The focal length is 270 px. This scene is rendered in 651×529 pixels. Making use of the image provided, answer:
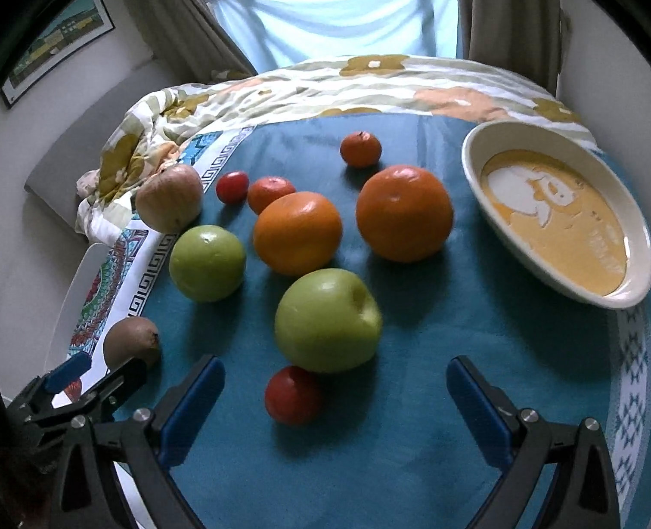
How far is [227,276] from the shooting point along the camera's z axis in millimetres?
160

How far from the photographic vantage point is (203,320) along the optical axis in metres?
0.180

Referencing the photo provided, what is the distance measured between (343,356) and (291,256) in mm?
68

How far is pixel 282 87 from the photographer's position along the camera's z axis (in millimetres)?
862

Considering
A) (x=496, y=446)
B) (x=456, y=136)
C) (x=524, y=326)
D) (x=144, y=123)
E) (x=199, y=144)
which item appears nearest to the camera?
(x=496, y=446)

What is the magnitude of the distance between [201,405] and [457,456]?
5.01 inches

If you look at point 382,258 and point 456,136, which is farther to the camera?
point 456,136

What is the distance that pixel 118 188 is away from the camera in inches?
29.58

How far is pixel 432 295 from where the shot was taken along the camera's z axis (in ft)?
0.496

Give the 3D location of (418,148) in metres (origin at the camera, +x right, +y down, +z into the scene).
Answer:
(0.089, -0.115, 0.229)

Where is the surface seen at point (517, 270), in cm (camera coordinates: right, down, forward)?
(13.0, 0.1, 14.4)

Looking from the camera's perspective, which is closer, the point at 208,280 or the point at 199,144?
the point at 208,280

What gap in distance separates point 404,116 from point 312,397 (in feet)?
0.982

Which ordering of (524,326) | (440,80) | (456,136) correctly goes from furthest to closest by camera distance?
(440,80), (456,136), (524,326)

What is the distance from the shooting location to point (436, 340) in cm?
13.6

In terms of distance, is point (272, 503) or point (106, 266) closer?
point (272, 503)

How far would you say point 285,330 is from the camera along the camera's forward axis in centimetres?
11.9

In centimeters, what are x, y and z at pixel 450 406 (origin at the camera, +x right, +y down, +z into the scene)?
(6.7, 7.5, 11.5)

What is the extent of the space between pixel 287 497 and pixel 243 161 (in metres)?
0.317

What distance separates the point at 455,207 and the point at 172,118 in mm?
1194

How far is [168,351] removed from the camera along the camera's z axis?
173mm

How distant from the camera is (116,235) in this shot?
62.9 cm
